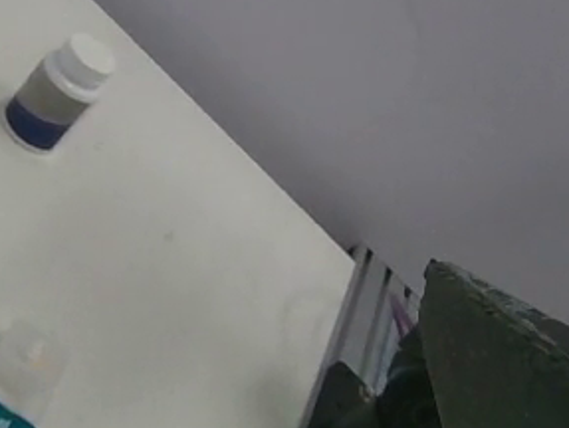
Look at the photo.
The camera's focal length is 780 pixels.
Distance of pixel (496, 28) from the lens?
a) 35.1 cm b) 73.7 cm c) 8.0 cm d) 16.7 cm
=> b)
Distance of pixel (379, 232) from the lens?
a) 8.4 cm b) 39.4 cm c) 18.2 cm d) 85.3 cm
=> d)
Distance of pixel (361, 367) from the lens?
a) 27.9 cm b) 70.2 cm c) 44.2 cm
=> b)
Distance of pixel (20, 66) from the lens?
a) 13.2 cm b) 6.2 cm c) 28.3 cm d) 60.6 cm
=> d)
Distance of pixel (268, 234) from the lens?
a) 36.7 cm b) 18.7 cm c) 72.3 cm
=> c)
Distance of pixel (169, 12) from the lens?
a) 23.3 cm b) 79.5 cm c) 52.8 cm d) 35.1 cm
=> b)
